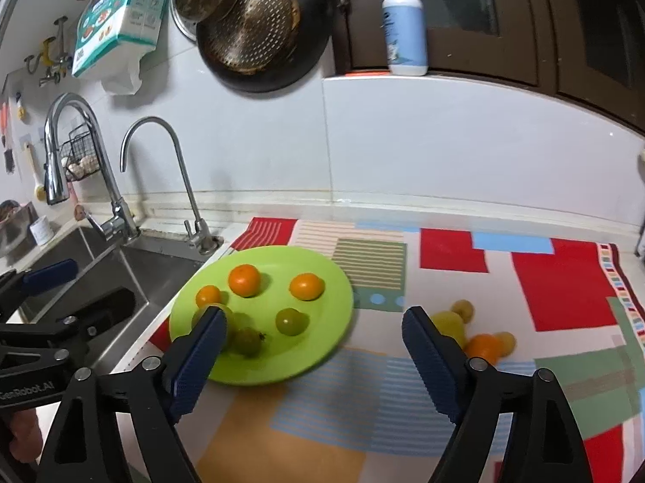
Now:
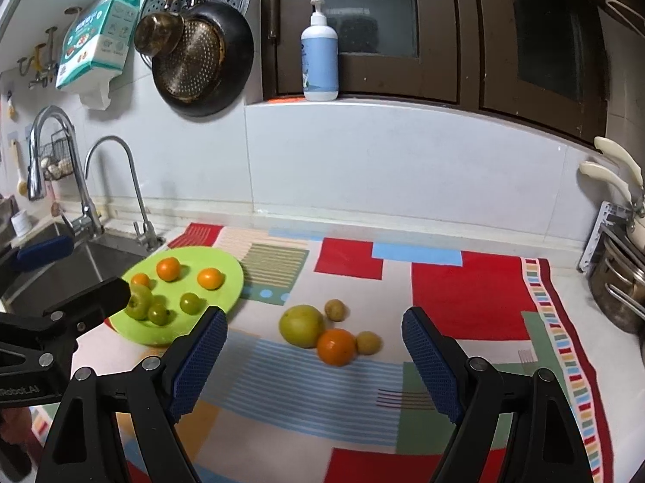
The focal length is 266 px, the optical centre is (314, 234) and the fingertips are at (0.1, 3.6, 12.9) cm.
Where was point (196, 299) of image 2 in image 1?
[297, 315]
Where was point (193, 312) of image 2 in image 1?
[294, 332]
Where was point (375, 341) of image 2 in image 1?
[512, 341]
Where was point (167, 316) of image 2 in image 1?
[260, 342]
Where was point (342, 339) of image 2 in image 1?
[493, 345]
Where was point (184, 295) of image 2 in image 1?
[280, 313]
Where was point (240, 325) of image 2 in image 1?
[360, 342]
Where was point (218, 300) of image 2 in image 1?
[324, 313]
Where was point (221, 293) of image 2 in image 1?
[326, 304]
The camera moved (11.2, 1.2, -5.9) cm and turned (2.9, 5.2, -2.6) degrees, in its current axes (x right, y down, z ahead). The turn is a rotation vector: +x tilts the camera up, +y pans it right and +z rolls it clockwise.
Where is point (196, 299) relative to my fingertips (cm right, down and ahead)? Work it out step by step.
Match in image 1: (297, 315)
Lens distortion: too large to triangulate
Depth ≈ 32.0 cm
Right of the camera ≈ -15.5 cm
Down from the camera ≈ 8.6 cm
From the fingertips = (right, down, depth) − fingertips = (-15.5, 8.6, 32.0) − (0.1, 3.6, 12.9) = (-15.6, 5.0, 19.1) cm
Would closing now pinch that exact spot? no
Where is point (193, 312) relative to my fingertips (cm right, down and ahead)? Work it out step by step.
Match in image 1: (294, 332)
Lens distortion: too large to triangulate
Depth ≈ 31.5 cm
Right of the camera ≈ -15.9 cm
Down from the camera ≈ 10.2 cm
From the fingertips = (right, down, depth) − fingertips = (-15.9, 10.2, 31.5) − (0.1, 3.6, 12.9) = (-16.0, 6.6, 18.6) cm
Would closing now pinch that exact spot? no
